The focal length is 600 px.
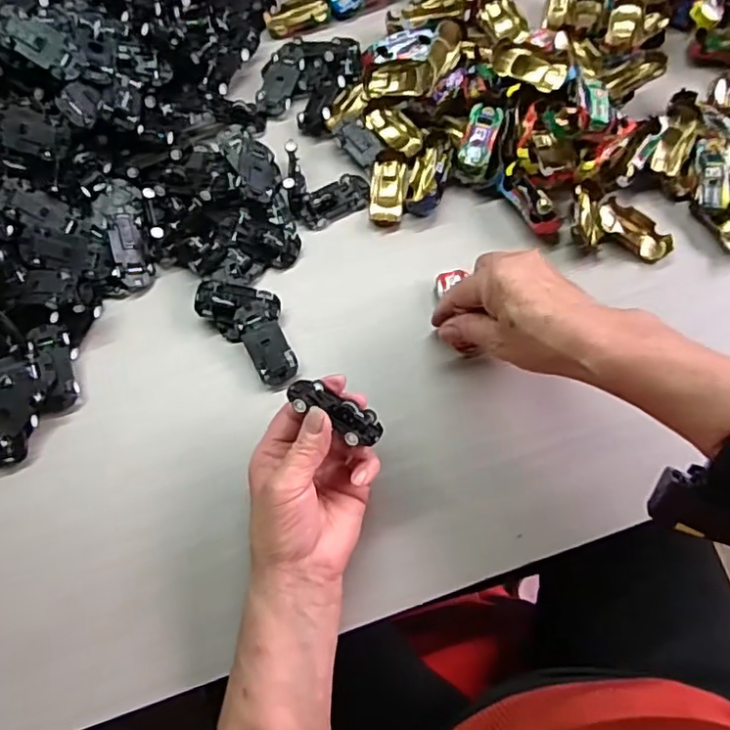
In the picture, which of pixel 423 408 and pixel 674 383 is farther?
pixel 423 408

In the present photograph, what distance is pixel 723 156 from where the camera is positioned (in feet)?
1.664

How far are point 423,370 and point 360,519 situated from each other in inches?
4.91

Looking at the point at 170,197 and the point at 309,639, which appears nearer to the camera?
the point at 309,639

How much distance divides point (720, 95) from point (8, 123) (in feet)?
1.868

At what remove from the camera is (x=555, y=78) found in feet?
1.680

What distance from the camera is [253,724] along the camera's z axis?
32.9 cm

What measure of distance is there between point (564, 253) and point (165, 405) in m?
0.337

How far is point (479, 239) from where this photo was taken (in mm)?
496

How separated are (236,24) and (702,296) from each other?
18.58 inches

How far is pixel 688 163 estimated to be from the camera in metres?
0.518

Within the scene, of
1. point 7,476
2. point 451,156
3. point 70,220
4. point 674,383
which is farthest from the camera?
point 451,156

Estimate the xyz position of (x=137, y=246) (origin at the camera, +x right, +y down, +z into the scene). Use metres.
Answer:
(-0.183, -0.094, 0.476)

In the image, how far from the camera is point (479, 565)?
40.6cm

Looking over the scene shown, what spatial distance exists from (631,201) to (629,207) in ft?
0.044

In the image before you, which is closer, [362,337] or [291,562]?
[291,562]

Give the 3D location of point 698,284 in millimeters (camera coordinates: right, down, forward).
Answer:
(262, -62, 495)

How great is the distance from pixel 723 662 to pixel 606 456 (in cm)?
23.3

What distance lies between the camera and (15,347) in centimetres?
42.5

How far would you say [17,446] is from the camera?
418mm

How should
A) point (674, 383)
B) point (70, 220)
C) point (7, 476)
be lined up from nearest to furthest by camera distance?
1. point (674, 383)
2. point (7, 476)
3. point (70, 220)

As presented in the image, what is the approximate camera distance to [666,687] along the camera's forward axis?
43.6 centimetres

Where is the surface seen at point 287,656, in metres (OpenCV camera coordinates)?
(-0.047, 0.173, 0.344)
